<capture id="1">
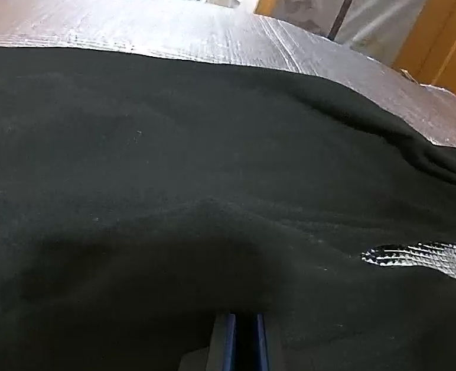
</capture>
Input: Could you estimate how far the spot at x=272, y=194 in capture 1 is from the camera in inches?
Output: Close to 7.2in.
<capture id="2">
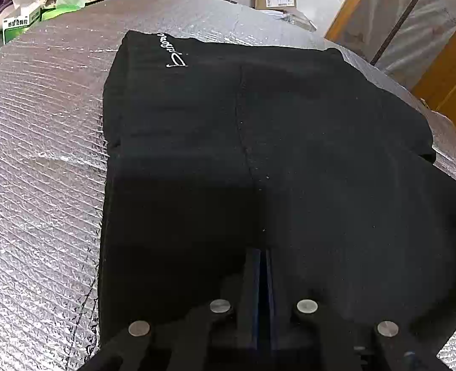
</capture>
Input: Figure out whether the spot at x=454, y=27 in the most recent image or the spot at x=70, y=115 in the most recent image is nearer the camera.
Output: Going with the spot at x=70, y=115 in the most recent image.
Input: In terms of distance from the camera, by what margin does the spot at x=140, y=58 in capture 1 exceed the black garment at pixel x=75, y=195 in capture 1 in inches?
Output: About 4.3in further away.
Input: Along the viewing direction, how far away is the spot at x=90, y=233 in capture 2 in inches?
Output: About 4.4in from the camera.
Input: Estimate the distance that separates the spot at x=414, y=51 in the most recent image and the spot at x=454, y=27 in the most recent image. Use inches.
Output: Close to 15.8in.
